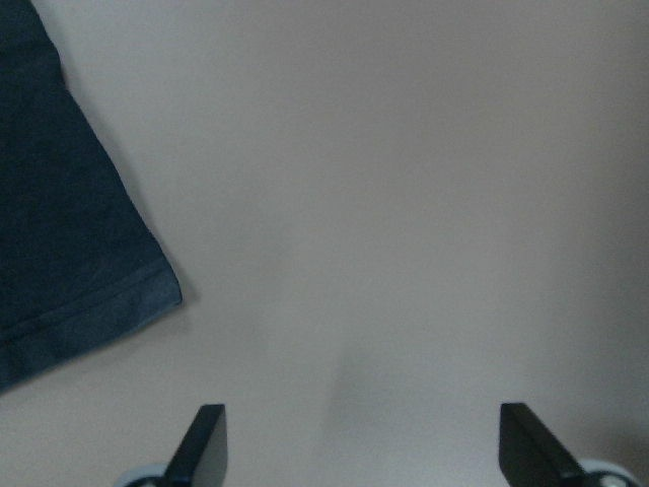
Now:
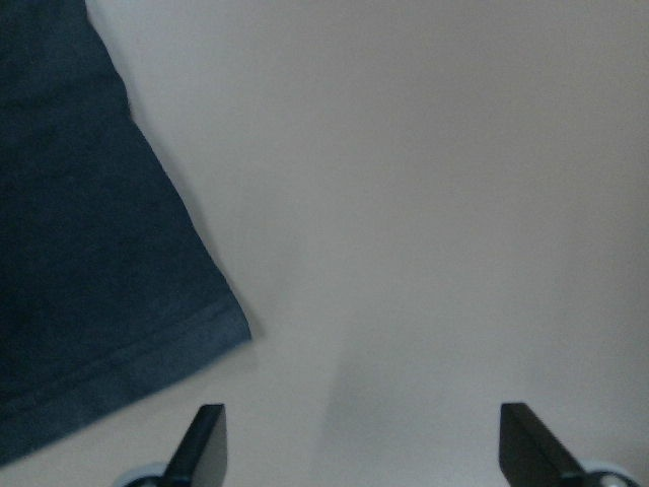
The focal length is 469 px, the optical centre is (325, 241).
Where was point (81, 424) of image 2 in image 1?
[7, 384]
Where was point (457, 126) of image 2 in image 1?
[396, 99]
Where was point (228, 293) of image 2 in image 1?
[160, 257]
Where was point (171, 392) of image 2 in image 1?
[101, 354]
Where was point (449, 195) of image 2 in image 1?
[387, 166]
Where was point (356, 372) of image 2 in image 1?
[290, 336]
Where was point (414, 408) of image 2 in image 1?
[347, 370]
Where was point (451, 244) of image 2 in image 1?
[388, 213]
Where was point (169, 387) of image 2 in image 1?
[99, 348]
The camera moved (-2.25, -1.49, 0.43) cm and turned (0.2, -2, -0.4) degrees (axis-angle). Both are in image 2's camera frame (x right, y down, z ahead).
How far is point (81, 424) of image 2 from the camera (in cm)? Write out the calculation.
In image 1: (7, 384)
Lens distortion: small
Corrected for the turn = (7, 384) rotated by (-0.2, 2, 0.4) degrees = (29, 380)
Disparity in x = 29 - 81 = -52 px
Pixels from centre = 29 - 325 = -296 px
Depth = (focal length * move right - pixels from centre * move ahead) / disparity = (469 * (-2.25) - (-296) * 0.43) / (-52) = (-1055.25 - (-127.28)) / (-52) = -927.97 / (-52) = 17.8 cm
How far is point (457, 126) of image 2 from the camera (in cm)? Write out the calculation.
In image 1: (396, 99)
Lens distortion: small
Corrected for the turn = (396, 99) rotated by (-0.2, 2, 0.4) degrees = (414, 101)
Disparity in x = 414 - 457 = -43 px
Pixels from centre = 414 - 325 = 89 px
Depth = (focal length * move right - pixels from centre * move ahead) / disparity = (469 * (-2.25) - 89 * 0.43) / (-43) = (-1055.25 - 38.27) / (-43) = -1093.52 / (-43) = 25.4 cm
